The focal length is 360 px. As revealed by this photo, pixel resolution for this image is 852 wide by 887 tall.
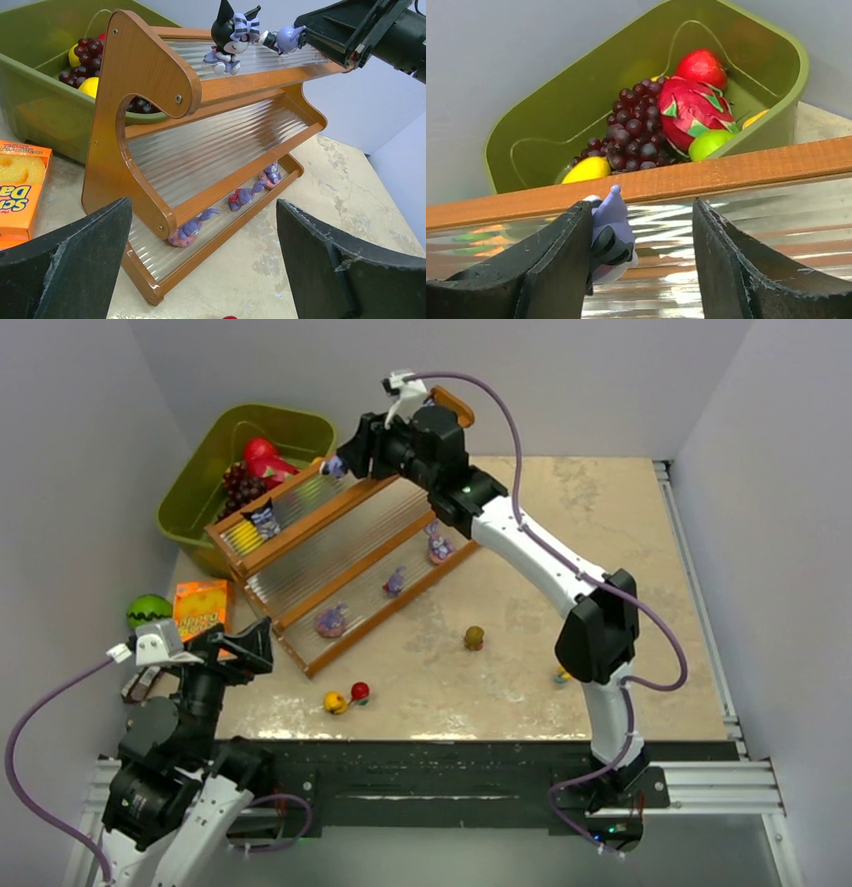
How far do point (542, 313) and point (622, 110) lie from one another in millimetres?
398

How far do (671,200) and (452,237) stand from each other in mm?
153

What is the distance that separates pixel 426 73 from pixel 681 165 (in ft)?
1.45

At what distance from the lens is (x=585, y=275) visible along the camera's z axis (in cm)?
12.9

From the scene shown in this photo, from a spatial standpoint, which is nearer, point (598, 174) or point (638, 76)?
point (598, 174)

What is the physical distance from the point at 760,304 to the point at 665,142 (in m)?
0.42

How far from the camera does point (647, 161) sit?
1.401ft

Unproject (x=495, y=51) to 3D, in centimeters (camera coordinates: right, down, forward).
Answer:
(-21.1, -15.9, 53.1)

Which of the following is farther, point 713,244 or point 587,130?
point 587,130

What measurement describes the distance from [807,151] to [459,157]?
0.53 meters

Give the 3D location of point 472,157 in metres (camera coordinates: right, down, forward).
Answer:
(-0.268, -0.004, 0.577)

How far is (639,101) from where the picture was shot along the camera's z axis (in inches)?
19.58

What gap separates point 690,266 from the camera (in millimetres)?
169

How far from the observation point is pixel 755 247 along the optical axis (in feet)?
0.30

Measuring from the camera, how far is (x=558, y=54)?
0.60m

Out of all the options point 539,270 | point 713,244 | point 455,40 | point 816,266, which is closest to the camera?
point 539,270

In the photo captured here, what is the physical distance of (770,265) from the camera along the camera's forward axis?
7.8 centimetres

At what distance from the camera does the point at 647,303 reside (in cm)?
16.8

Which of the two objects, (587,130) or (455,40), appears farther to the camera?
(587,130)

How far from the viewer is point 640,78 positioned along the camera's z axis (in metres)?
0.57

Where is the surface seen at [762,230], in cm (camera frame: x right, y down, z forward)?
(5.7, 3.3, 16.6)

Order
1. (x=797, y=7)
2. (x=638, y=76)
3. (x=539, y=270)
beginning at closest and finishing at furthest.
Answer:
(x=539, y=270), (x=797, y=7), (x=638, y=76)

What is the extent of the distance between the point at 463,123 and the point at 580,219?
1.633 feet
